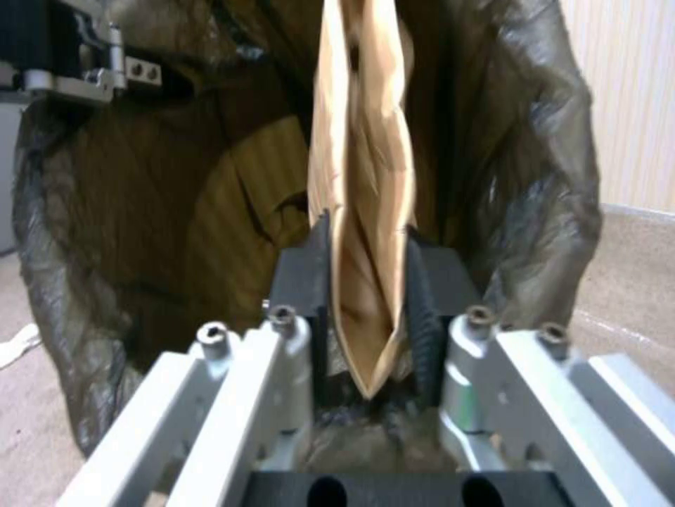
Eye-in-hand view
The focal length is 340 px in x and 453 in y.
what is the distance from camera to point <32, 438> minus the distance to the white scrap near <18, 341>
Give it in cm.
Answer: -24.3 cm
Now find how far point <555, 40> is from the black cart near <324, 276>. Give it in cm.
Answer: can't see any black cart
